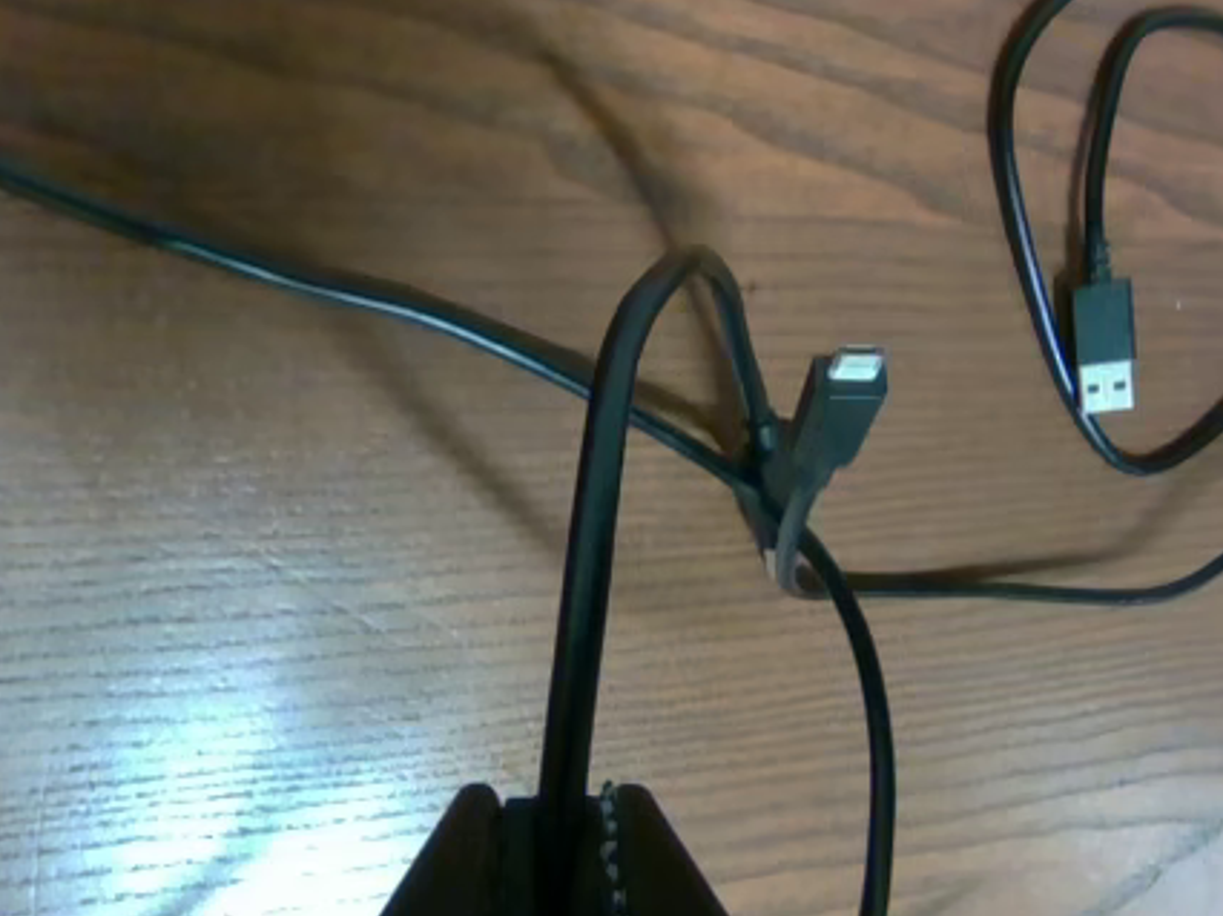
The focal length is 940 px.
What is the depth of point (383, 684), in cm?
19.1
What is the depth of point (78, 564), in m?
0.167
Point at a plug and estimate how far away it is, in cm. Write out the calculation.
Pixel: (1100, 297)
Edge pixels: (1102, 279), (1102, 412)
Size in the image = 412 - 279 = 133 px
Physical size ~ 3.4 cm
Depth = focal length * physical size / size in the image = 940 * 3.4 / 133 = 24.0 cm
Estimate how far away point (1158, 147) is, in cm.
24.6
